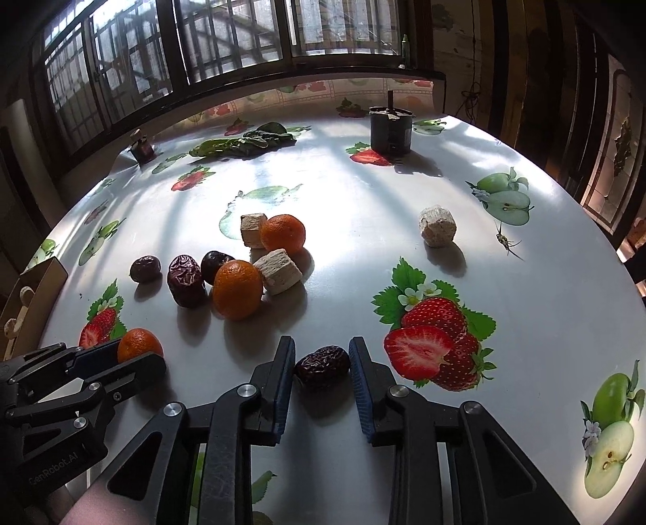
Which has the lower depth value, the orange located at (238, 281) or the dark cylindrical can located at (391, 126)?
orange
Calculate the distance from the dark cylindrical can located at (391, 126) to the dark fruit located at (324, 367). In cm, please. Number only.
29.0
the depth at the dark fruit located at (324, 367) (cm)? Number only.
10.9
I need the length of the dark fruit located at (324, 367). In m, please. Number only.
0.026
